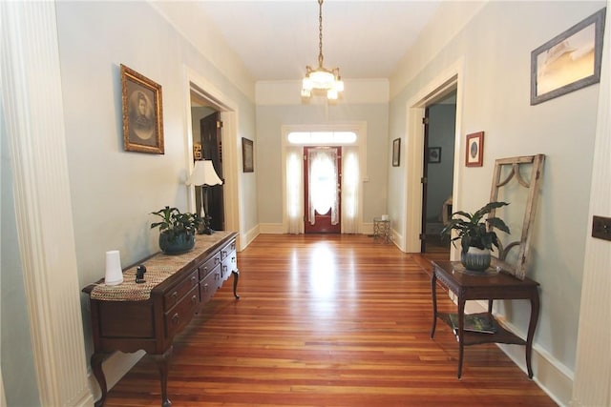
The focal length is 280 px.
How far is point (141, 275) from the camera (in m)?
1.701
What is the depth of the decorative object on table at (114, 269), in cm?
164.8
